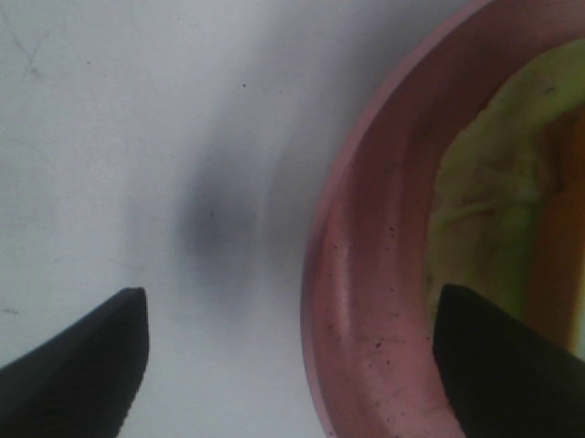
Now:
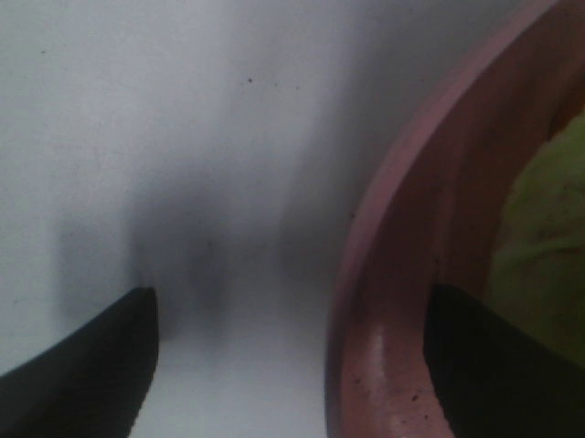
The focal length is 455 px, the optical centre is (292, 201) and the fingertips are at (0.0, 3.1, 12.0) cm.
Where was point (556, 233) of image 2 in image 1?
[474, 199]
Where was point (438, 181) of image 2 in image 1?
[389, 163]
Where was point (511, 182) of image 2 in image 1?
[439, 161]
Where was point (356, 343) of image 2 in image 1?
[327, 293]
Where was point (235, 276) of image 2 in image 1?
[230, 240]
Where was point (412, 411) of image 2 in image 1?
[376, 356]
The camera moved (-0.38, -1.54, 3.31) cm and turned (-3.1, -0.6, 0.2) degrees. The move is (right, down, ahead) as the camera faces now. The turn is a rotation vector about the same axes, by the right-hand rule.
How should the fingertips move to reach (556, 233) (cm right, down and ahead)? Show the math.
Same point in image 1: (474, 199)
Lens distortion: small
With the camera's turn undone = (474, 199) rotated by (3.1, 0.6, -0.2) degrees = (480, 174)
Parallax in x = 480 - 556 = -76 px
Pixels from centre = 480 - 292 = 188 px
Depth = (focal length × move right - pixels from centre × move ahead) / parallax = (455 × (-0.38) - 188 × 3.31) / (-76) = (-172.9 - 622.28) / (-76) = -795.18 / (-76) = 10.5 cm
Right of the camera = (x - centre x) × depth / focal length = (556 - 292) × 10.5 / 455 = 6.1 cm
Down from the camera = (y - centre y) × depth / focal length = (233 - 201) × 10.5 / 455 = 0.7 cm
From the fingertips = (right, down, depth) - fingertips = (6.1, 0.7, 10.5) - (0.0, 3.1, 12.0) = (6.1, -2.4, -1.5) cm
Between the fingers? no
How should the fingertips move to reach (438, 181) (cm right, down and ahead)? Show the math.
Same point in image 1: (389, 163)
Lens distortion: small
With the camera's turn undone = (389, 163) rotated by (3.1, 0.6, -0.2) degrees = (394, 138)
Parallax in x = 394 - 438 = -44 px
Pixels from centre = 394 - 292 = 102 px
Depth = (focal length × move right - pixels from centre × move ahead) / parallax = (455 × (-0.38) - 102 × 3.31) / (-44) = (-172.9 - 337.62) / (-44) = -510.52 / (-44) = 11.6 cm
Right of the camera = (x - centre x) × depth / focal length = (438 - 292) × 11.6 / 455 = 3.7 cm
Down from the camera = (y - centre y) × depth / focal length = (181 - 201) × 11.6 / 455 = -0.5 cm
From the fingertips = (right, down, depth) - fingertips = (3.7, -0.5, 11.6) - (0.0, 3.1, 12.0) = (3.7, -3.6, -0.4) cm
Between the fingers? no
